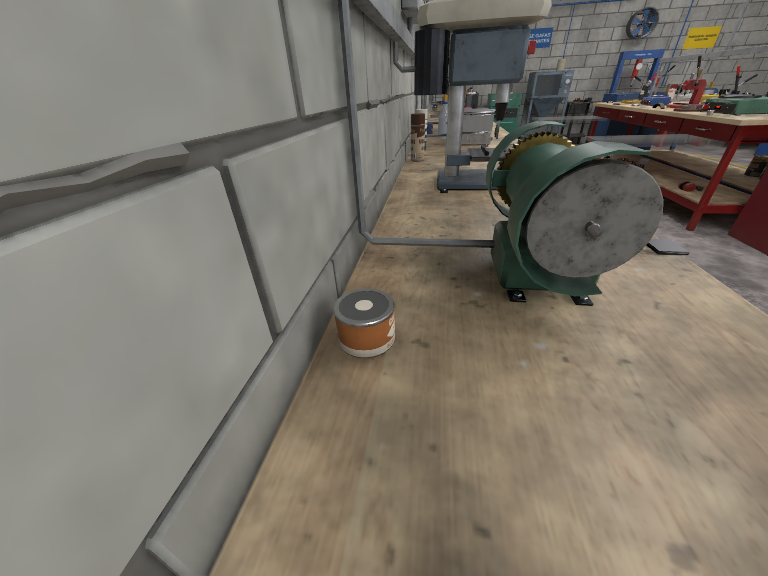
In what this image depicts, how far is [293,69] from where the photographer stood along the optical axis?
348mm

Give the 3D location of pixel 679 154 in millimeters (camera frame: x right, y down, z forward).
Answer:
(4070, -1839, 4285)

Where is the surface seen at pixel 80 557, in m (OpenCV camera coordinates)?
(-0.144, 0.128, 0.147)

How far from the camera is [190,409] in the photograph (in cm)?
21.2

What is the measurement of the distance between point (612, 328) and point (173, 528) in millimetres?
535

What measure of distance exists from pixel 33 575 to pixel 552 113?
26.921 feet

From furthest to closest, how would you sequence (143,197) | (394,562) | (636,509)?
(636,509)
(394,562)
(143,197)

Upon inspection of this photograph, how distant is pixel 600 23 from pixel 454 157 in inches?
286.92

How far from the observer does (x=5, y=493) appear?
12.0 cm

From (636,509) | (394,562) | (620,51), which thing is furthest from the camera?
(620,51)

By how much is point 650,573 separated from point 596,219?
0.335 meters

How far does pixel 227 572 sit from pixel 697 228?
3.988m

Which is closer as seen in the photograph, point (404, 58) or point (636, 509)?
point (636, 509)

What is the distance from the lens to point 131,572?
183mm

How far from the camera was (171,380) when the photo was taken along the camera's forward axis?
19.5 cm

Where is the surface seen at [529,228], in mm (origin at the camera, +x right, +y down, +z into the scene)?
(186, -76, 397)

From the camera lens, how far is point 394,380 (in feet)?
1.259

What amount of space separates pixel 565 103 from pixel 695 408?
23.951 ft

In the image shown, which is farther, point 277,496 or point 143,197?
point 277,496

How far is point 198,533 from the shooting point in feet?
0.744

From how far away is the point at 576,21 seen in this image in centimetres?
566.0

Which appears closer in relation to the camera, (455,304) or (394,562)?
(394,562)

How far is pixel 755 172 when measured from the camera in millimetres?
3218
